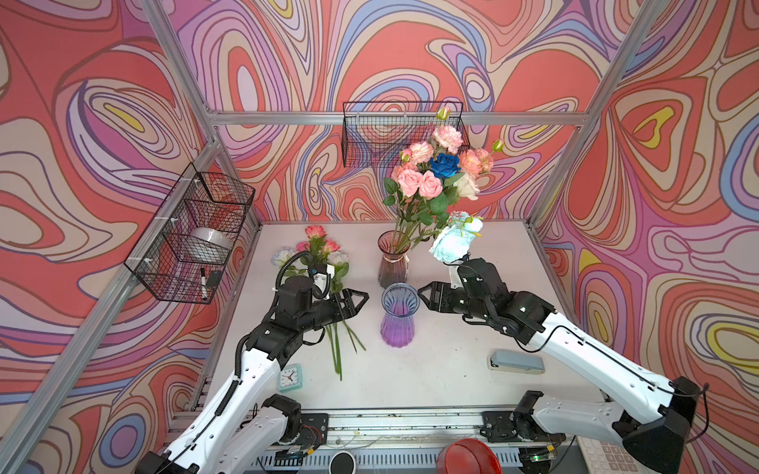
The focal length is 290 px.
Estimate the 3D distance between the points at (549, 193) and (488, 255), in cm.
35.6
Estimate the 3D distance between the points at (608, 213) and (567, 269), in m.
0.267
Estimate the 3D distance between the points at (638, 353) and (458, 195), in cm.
62.8
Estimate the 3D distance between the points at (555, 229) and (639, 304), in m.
0.448
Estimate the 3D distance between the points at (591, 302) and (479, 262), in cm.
63.7
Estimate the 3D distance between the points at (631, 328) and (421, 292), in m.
0.581
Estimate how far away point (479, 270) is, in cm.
53.4
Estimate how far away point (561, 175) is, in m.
1.095
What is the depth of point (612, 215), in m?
0.849
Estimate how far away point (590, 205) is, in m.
0.926
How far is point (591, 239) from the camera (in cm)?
93.8
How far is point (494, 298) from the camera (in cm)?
53.6
